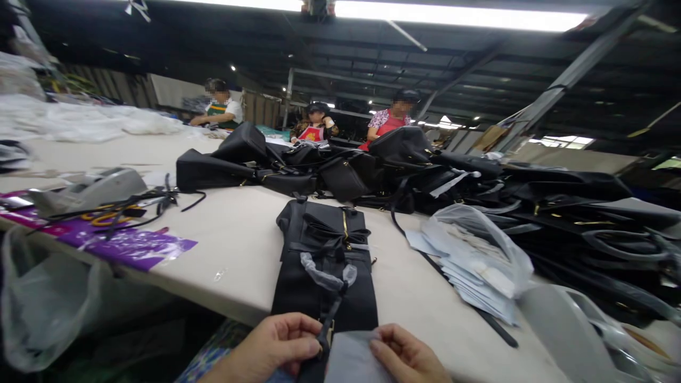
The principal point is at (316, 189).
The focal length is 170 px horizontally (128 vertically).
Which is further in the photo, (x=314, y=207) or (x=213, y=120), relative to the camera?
(x=213, y=120)

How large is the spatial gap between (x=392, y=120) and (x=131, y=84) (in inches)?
167.62

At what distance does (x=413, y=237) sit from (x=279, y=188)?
21.75 inches

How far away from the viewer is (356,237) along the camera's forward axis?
0.44 m

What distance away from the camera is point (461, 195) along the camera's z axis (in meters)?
0.64

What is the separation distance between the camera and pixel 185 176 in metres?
0.58

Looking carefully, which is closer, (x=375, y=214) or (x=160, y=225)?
(x=160, y=225)

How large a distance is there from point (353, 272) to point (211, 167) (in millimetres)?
638

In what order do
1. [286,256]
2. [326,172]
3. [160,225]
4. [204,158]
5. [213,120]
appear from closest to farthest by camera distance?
[286,256] → [160,225] → [204,158] → [326,172] → [213,120]

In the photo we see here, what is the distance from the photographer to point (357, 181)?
2.172 feet

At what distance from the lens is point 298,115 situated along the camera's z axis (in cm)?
321.7

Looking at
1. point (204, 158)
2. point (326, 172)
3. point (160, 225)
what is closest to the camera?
point (160, 225)

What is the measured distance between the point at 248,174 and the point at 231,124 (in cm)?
166.7

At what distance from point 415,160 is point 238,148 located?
0.75 meters

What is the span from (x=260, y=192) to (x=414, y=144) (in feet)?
2.24

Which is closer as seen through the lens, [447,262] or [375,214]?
[447,262]

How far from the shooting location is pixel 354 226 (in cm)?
49.7

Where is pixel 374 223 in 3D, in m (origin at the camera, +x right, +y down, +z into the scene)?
(0.212, 0.164, 0.613)

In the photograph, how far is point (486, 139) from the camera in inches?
44.39

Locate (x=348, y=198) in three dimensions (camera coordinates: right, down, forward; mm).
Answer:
(126, 44, 657)

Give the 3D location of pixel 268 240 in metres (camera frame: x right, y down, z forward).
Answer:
(-0.130, 0.182, 0.450)

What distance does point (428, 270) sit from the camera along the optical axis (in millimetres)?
446

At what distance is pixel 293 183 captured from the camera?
27.30 inches
